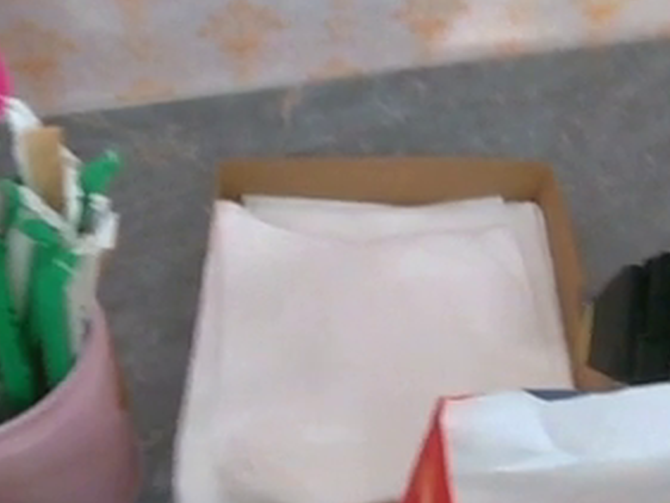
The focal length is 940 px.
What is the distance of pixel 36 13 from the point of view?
0.638 meters

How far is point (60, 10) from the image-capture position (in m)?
0.640

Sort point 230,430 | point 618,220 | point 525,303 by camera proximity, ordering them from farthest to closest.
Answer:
1. point 618,220
2. point 525,303
3. point 230,430

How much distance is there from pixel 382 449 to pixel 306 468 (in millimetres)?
42

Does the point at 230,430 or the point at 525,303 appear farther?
the point at 525,303

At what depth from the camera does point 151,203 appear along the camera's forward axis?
2.083ft

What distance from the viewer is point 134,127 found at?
26.47 inches

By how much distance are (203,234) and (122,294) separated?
0.214ft

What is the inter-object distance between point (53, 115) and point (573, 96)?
38.1 centimetres

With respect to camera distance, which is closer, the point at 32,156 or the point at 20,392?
the point at 32,156

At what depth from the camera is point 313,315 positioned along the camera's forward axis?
0.544 metres

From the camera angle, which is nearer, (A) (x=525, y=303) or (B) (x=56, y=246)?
(B) (x=56, y=246)

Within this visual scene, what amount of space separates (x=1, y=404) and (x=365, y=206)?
27.8 centimetres

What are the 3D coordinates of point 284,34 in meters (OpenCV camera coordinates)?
(-0.035, -0.158, 0.693)

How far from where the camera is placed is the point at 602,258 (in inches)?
24.52

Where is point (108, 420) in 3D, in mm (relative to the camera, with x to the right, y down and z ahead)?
(-103, 78, 440)

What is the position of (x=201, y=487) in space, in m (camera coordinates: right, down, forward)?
(-0.062, 0.112, 0.452)

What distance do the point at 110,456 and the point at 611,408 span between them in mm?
270

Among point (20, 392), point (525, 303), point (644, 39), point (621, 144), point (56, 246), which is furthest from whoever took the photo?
point (644, 39)

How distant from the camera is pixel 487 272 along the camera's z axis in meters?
0.579

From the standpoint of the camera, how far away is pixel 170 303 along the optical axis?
0.591m

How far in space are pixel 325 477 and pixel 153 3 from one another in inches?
13.95

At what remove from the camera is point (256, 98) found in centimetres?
69.3
